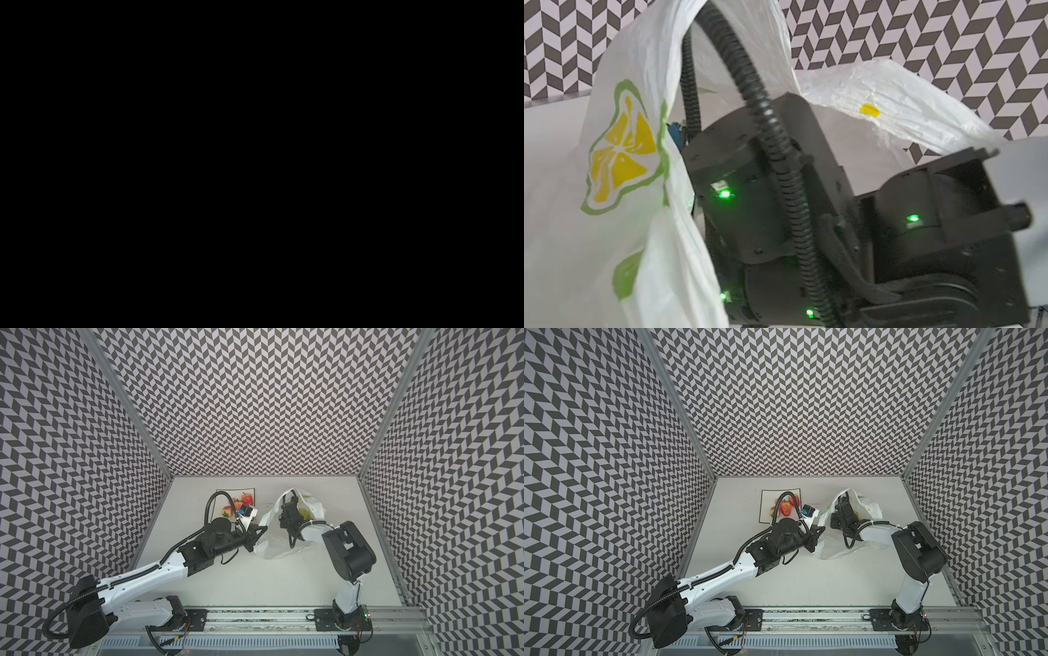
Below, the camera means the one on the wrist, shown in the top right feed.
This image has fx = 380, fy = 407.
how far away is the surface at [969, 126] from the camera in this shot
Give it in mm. approx. 221 mm
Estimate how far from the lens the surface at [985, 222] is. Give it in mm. approx. 159 mm
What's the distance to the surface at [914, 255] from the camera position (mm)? approx. 165 mm
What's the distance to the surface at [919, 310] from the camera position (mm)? approx. 168 mm
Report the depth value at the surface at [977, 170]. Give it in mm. approx. 178 mm
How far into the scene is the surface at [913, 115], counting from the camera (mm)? approx. 222 mm
